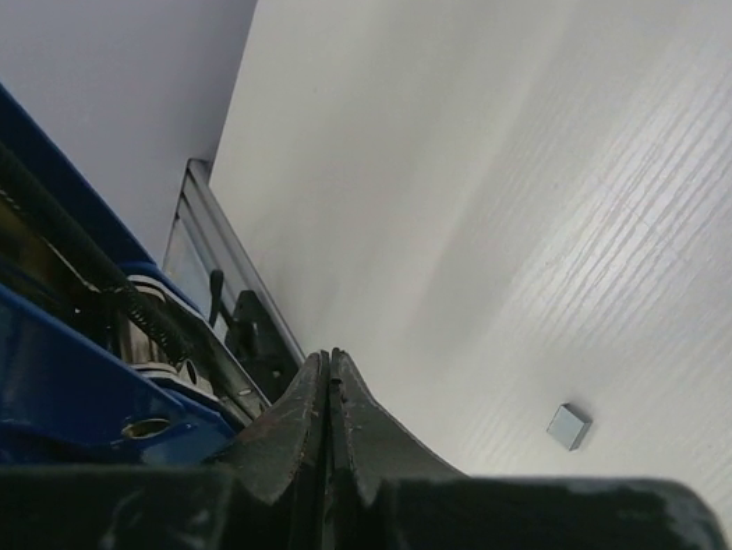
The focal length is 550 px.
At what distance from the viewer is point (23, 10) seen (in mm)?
450

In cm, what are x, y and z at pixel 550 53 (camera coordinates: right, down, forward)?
(8.0, -9.6, 24.2)

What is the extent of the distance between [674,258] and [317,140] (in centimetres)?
25.9

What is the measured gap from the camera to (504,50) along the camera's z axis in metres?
0.262

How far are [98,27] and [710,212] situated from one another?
0.507 meters

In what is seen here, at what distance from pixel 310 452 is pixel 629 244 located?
0.175m

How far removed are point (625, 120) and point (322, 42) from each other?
0.243 meters

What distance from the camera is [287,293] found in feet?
1.395

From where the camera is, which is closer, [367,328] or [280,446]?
[280,446]

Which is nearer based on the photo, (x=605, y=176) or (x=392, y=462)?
(x=392, y=462)

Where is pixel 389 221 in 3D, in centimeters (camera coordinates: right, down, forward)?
(1.4, -3.2, 32.9)

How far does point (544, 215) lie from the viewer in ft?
0.798

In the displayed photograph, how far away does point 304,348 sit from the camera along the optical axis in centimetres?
40.5

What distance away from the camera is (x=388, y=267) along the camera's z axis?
0.328m

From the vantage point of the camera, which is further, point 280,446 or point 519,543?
point 280,446

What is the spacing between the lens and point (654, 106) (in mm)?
206

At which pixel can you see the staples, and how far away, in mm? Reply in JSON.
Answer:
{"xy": [568, 426], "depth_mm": 230}

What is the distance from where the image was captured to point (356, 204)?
0.355 metres

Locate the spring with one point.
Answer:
(137, 309)
